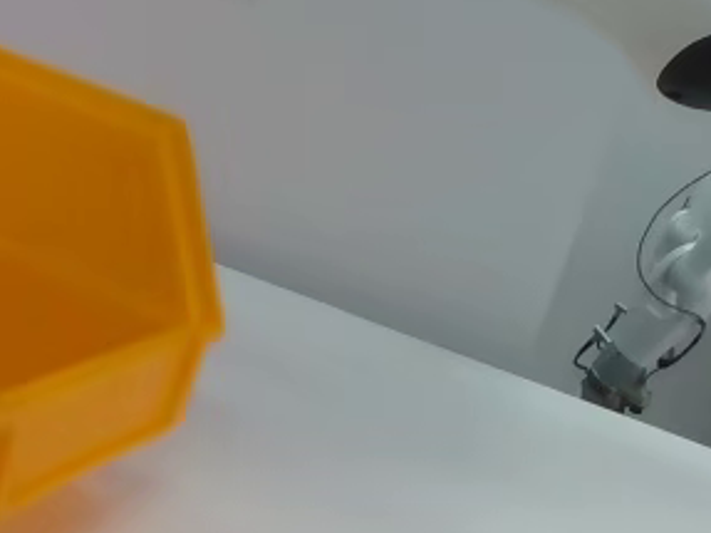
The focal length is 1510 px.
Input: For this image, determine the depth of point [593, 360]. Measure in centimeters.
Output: 201.1 cm.
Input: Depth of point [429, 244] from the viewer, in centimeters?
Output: 81.6 cm.
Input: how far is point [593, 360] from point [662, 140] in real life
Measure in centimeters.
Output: 37.0 cm.
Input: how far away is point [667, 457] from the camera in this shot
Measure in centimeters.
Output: 71.7 cm.
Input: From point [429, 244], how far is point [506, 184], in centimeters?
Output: 5.3 cm.
